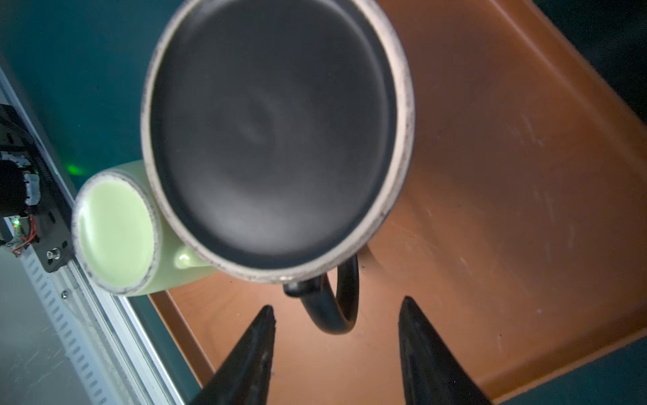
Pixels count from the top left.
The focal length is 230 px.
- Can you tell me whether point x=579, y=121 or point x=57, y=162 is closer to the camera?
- Point x=579, y=121.
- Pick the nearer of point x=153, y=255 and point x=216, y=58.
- Point x=216, y=58.
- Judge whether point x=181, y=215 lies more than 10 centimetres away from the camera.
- No.
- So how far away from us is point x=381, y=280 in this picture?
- 18.3 centimetres.
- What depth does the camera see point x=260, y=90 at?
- 7.4 centimetres.
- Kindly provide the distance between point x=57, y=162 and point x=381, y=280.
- 38.1 centimetres.
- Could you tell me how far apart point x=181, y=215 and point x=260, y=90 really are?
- 4.8 centimetres.
